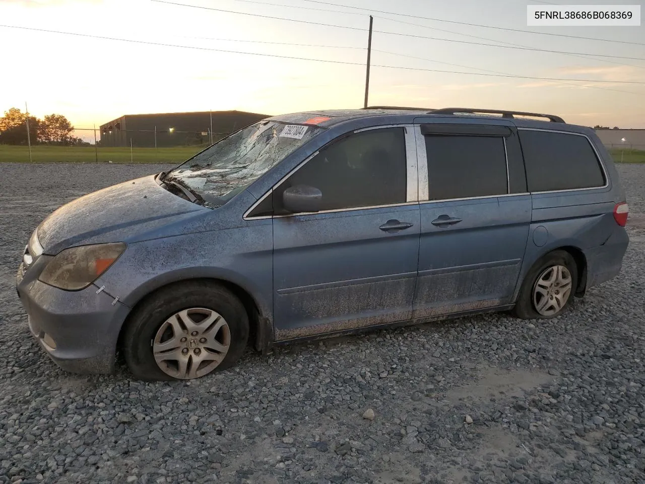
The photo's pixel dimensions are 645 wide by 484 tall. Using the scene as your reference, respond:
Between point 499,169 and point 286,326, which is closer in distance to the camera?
point 286,326

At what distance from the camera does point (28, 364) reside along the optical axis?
11.9ft

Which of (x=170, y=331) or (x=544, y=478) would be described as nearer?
(x=544, y=478)

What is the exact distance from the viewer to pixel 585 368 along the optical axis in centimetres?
391

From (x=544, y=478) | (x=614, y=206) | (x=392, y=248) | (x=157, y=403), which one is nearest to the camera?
(x=544, y=478)

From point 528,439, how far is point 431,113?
2.50 m

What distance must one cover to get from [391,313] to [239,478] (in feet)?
5.92

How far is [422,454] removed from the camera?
9.31 feet

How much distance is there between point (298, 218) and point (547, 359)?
7.37ft

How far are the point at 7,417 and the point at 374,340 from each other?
256cm

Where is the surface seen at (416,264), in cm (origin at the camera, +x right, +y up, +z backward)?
(71, -17, -394)

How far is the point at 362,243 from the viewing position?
3.70m

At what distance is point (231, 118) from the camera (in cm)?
6144

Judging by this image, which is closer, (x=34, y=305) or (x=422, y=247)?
(x=34, y=305)

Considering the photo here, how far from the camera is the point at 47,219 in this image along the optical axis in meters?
4.03

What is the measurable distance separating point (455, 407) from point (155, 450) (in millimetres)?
1807

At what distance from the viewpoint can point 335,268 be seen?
3654mm

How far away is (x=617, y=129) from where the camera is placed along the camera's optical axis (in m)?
60.5

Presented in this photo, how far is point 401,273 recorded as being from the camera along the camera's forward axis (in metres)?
3.91

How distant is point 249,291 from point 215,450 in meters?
1.02

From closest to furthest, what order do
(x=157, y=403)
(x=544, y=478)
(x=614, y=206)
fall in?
(x=544, y=478)
(x=157, y=403)
(x=614, y=206)

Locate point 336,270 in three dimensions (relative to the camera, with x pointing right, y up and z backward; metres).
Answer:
(0.10, -0.20, -3.66)

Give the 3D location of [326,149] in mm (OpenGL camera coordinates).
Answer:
(30, 644, -3670)
